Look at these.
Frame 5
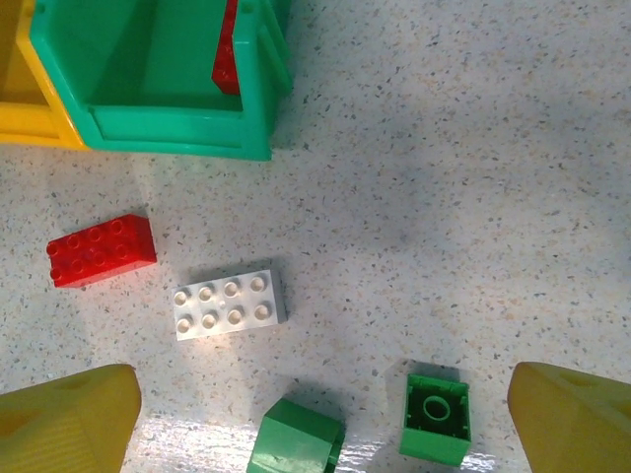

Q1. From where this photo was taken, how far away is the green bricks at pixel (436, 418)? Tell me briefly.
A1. Roughly 0.197m.

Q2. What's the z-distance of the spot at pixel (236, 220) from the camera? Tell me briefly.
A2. Close to 0.250m.

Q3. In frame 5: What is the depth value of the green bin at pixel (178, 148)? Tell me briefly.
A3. About 0.228m.

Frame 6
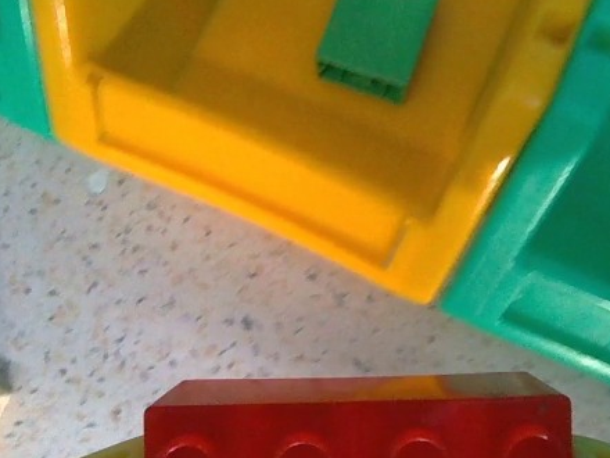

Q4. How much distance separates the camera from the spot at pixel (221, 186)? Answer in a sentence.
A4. The camera is 0.155m from the spot at pixel (221, 186).

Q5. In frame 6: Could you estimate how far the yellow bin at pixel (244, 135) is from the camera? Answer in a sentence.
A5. Its depth is about 0.146m.

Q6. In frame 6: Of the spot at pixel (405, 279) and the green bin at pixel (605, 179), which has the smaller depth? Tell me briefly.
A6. Looks like the spot at pixel (405, 279).

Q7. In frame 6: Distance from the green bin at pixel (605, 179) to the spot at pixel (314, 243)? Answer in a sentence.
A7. They're about 0.102m apart.

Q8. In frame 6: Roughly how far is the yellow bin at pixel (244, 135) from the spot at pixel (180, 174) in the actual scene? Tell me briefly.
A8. Best guess: 0.023m.

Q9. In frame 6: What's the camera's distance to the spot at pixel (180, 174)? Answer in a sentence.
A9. That's 0.157m.

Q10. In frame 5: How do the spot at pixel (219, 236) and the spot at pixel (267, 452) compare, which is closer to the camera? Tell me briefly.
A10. Going with the spot at pixel (267, 452).

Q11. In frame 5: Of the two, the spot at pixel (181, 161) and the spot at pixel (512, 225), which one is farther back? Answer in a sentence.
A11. The spot at pixel (181, 161), it's more distant.

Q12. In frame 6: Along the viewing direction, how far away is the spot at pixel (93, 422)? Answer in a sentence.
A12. I'd say 0.180m.

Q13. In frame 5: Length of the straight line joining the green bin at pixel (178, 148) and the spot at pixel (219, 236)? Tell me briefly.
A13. Estimated: 0.060m.

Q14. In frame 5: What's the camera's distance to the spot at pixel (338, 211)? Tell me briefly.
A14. About 0.238m.

